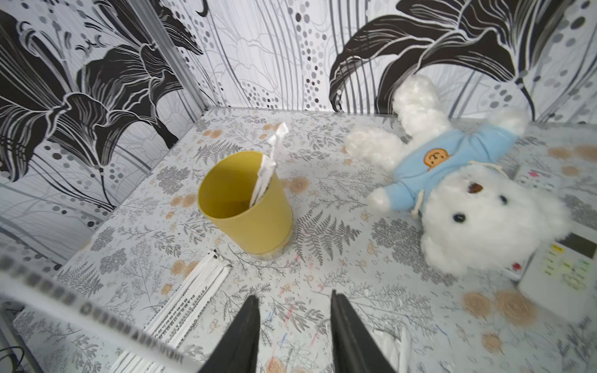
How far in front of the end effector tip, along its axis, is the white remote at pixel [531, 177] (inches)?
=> 9 in forward.
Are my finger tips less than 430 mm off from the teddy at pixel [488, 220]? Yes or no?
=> Yes
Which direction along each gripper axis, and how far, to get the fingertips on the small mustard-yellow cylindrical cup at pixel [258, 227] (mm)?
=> Go 53 mm left, 86 mm down and 169 mm forward.
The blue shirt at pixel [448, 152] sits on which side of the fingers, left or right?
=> Confirmed: right.
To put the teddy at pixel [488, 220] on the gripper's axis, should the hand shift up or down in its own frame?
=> In the tool frame, pointing straight at the teddy at pixel [488, 220] requires the gripper to move down.
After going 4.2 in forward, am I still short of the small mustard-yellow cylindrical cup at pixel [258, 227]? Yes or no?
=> Yes
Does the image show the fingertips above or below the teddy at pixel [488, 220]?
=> In the image, the fingertips are below the teddy at pixel [488, 220].
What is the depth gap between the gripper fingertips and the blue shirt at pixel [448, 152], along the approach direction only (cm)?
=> 23 cm along the approach axis.
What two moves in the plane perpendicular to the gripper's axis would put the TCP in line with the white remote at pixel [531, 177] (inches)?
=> In the tool frame, pointing the fingers straight at the white remote at pixel [531, 177] calls for a shift of 14 in right and 2 in down.
